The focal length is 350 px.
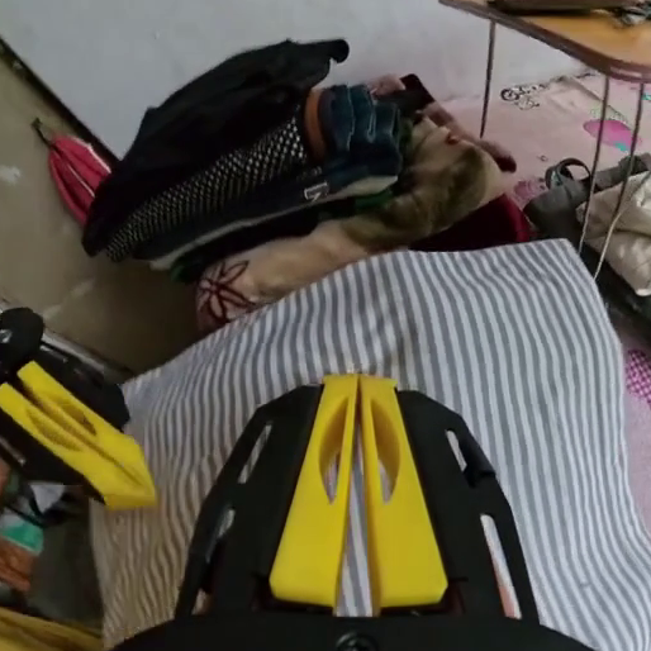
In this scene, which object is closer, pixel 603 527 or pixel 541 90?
pixel 603 527

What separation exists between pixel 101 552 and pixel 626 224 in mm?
850

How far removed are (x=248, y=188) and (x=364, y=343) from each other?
40.4 cm

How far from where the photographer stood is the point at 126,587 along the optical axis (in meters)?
0.207

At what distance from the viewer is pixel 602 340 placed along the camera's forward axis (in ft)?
0.679

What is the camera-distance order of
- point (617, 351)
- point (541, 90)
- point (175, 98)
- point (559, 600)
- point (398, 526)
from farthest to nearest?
point (541, 90), point (175, 98), point (617, 351), point (559, 600), point (398, 526)

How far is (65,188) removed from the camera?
100.2 cm

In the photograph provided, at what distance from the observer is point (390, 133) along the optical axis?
520mm

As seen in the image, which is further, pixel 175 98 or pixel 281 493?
pixel 175 98

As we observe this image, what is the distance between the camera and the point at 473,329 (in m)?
0.218

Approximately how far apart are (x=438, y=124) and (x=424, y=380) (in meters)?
0.745

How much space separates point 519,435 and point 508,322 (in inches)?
2.96

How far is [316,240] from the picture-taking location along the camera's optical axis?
607 millimetres

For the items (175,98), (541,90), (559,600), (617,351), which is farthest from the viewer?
(541,90)

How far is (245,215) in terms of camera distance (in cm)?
58.8

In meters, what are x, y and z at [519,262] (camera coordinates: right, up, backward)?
(0.147, 0.051, -0.245)

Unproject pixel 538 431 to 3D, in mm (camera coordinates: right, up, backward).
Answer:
(134, -63, -190)

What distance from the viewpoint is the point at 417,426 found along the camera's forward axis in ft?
0.294

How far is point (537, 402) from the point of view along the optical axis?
0.198 m

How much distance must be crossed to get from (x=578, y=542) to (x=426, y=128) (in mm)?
807

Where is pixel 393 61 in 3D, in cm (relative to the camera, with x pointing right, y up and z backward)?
(18.7, 79.8, -90.2)

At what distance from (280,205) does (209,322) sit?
25.0 centimetres

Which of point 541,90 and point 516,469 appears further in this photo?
point 541,90
